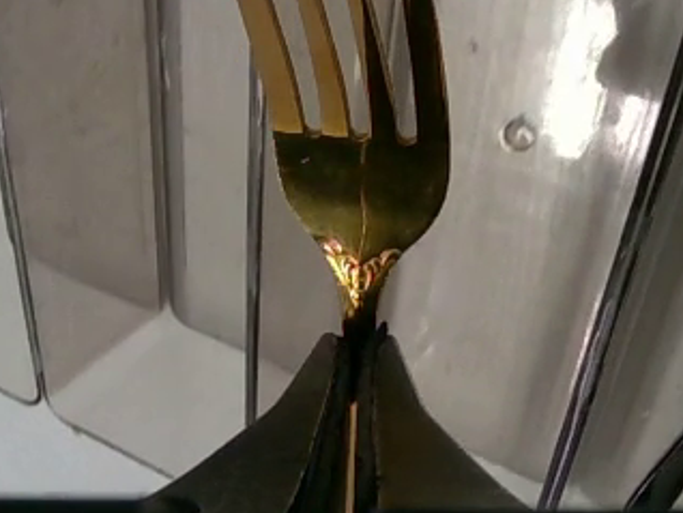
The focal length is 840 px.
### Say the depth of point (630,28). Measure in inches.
7.4 in.

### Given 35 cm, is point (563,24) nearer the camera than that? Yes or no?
Yes.

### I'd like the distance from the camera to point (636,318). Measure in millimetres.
219 mm.

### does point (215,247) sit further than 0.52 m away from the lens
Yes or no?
No.

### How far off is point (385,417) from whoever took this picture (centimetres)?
10.4 cm.

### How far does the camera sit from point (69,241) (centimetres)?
25.5 cm.

